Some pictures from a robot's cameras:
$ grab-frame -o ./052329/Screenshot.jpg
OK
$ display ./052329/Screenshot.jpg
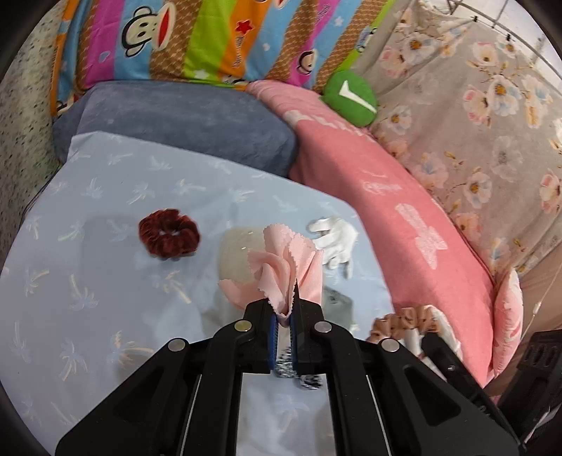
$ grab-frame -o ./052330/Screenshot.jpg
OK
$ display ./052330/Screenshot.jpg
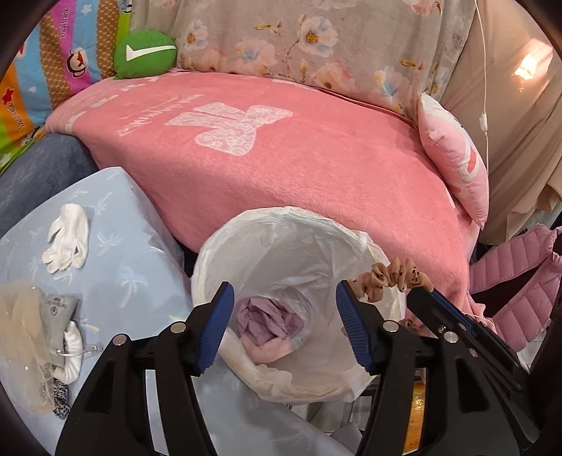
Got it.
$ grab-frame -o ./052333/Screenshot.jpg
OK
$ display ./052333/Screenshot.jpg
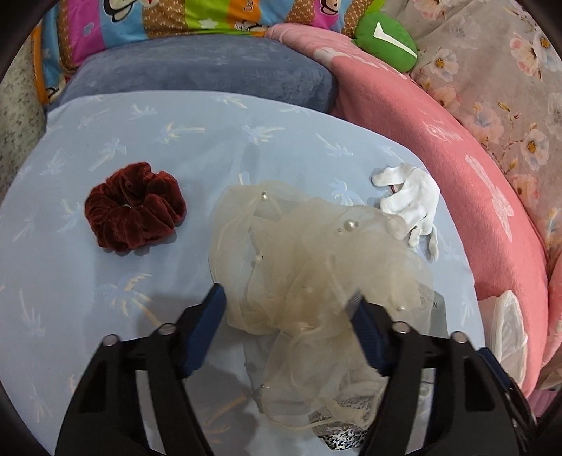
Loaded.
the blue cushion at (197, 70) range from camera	32 centimetres
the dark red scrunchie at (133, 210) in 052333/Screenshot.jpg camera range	11 centimetres
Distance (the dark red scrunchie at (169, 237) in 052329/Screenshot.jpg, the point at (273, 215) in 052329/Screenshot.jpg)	19 centimetres
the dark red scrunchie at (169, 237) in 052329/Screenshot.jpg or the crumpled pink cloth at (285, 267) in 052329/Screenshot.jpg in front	the crumpled pink cloth
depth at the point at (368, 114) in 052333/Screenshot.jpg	45 centimetres
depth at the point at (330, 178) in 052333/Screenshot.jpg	21 centimetres
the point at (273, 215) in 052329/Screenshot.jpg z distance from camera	37 centimetres
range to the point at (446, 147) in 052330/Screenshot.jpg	40 centimetres
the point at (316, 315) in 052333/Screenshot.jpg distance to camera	10 centimetres
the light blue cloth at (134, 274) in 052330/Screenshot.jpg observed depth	21 centimetres
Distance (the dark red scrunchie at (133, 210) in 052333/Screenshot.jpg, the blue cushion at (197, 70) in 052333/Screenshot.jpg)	37 centimetres
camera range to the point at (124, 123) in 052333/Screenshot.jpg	18 centimetres
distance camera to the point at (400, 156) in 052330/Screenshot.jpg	46 centimetres
